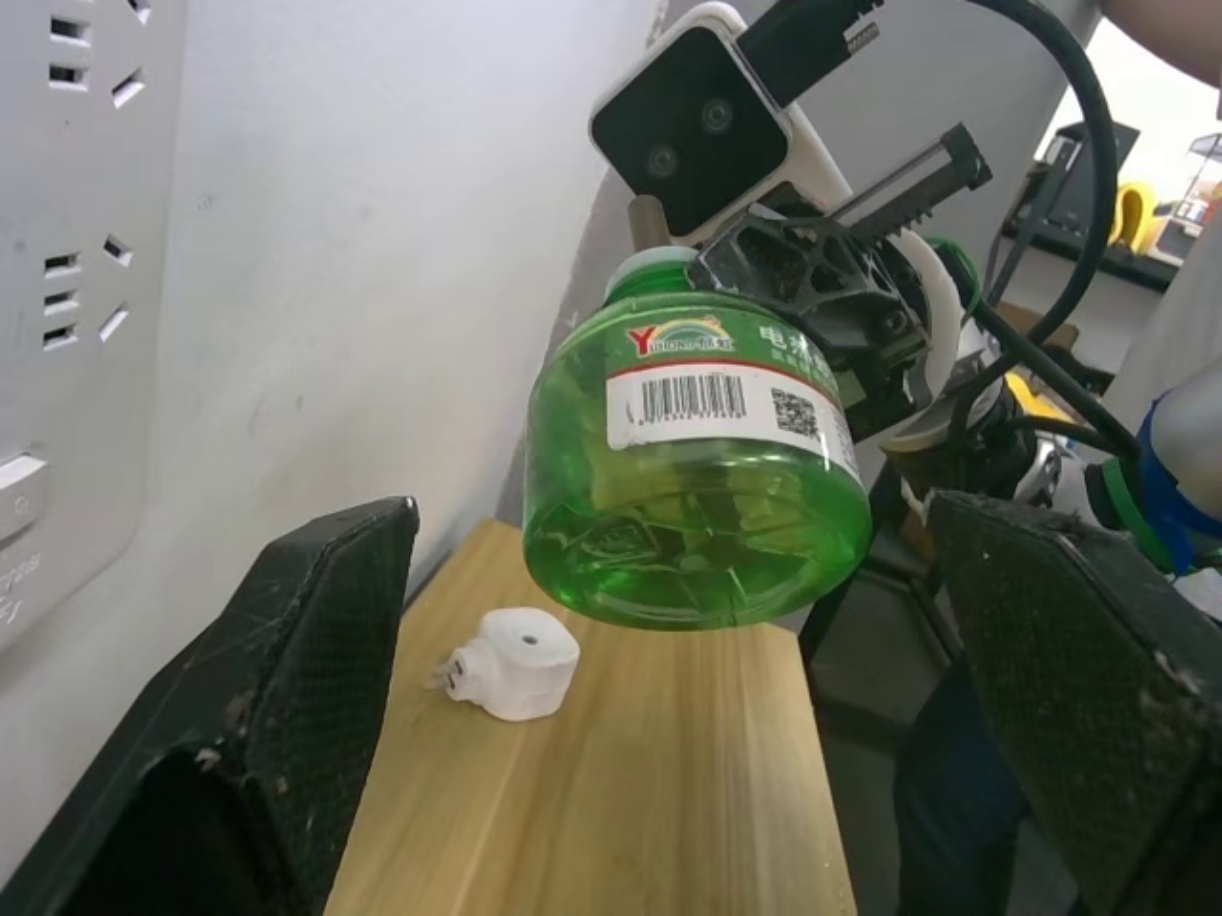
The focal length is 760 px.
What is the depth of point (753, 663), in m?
0.558
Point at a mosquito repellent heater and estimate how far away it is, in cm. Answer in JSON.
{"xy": [508, 663], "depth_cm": 42.3}
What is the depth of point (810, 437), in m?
0.104
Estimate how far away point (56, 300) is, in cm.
14.0
